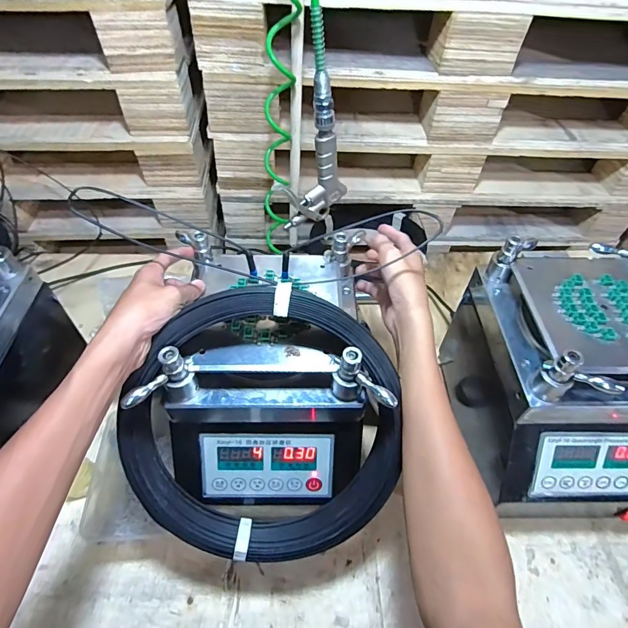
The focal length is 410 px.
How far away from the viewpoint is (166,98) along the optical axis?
773 mm

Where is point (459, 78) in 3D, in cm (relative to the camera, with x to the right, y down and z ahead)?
(26.7, -43.3, 74.4)

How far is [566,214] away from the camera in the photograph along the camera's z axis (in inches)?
42.92

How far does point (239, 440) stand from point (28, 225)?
3.018 feet

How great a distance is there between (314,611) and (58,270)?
2.548ft

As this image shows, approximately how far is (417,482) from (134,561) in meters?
0.41

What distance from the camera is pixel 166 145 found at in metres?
0.85

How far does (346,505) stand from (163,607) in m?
0.28

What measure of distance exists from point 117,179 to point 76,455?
34.47 inches

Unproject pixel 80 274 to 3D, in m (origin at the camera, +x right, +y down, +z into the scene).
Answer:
(-0.502, -0.086, 0.873)

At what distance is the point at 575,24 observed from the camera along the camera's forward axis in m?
0.86

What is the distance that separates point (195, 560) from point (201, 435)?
0.668ft

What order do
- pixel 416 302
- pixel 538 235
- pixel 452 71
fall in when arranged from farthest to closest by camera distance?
1. pixel 538 235
2. pixel 452 71
3. pixel 416 302

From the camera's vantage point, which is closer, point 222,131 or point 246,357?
point 246,357

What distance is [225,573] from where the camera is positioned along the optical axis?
0.53m

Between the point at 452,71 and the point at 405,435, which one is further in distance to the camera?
the point at 452,71

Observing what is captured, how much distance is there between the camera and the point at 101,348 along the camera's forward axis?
1.138 ft

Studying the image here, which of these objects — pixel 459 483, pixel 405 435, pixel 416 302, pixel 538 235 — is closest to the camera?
pixel 459 483

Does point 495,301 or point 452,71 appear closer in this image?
point 495,301

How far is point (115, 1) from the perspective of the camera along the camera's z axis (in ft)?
2.15

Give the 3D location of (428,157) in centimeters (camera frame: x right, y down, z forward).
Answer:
(25.5, -34.8, 90.1)

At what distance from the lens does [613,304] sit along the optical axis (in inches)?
18.71

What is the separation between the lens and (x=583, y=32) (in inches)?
34.21
